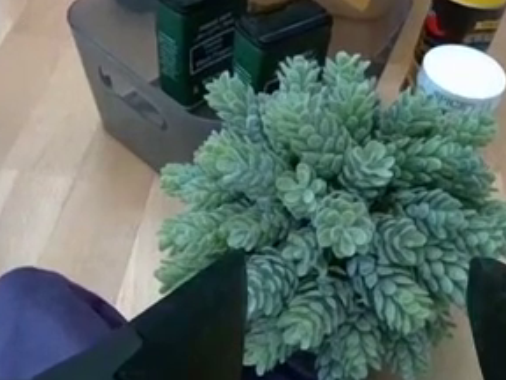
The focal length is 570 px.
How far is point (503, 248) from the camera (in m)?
0.231
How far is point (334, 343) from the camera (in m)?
0.218
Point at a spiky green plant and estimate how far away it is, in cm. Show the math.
Pixel: (334, 185)
Endpoints: (272, 368), (390, 104)
Size in pixels = √((390 - 272)² + (368 - 104)²) = 289 px
True size ≈ 11.5 cm
Distance from the camera = focal length × true size / size in pixels = 570 × 11.5 / 289 = 22.7 cm
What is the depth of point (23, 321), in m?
0.208
